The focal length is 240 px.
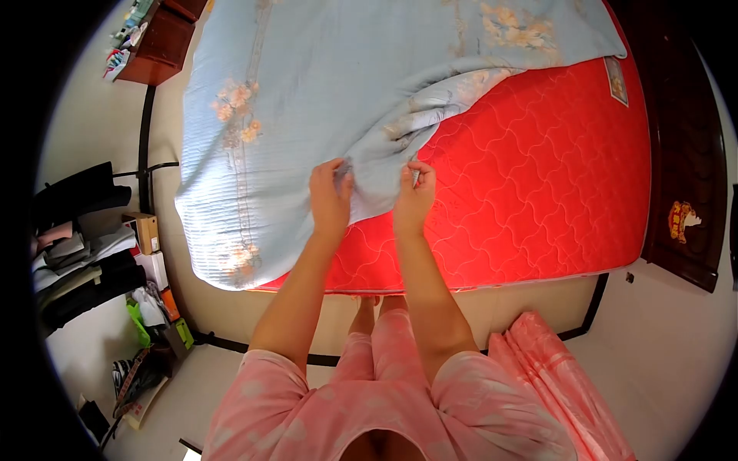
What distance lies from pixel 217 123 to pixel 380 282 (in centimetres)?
78.8

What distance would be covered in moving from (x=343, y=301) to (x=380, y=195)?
0.975 meters

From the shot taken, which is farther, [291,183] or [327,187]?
[291,183]

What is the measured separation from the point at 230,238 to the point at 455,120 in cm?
83.1

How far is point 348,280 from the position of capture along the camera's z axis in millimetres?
737

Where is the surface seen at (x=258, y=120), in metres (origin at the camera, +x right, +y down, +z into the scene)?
(-0.400, -0.358, 0.567)

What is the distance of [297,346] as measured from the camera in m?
0.321

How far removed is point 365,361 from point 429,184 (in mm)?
589

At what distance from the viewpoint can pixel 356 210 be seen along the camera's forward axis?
500mm

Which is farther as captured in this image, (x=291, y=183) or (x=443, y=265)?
(x=443, y=265)

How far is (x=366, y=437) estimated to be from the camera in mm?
247

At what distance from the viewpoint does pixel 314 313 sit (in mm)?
357

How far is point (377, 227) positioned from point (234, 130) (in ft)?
1.816

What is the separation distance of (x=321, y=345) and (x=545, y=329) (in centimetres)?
131.7

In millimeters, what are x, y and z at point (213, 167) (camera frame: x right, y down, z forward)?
(-585, -232, 590)

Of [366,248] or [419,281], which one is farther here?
[366,248]

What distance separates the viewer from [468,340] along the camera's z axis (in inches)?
13.84

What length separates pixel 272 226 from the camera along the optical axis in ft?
2.235

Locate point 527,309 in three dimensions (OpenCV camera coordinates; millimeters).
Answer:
(863, 447, 1262)

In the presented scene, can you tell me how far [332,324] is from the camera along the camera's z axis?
1273 mm

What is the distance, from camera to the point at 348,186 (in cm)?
40.0
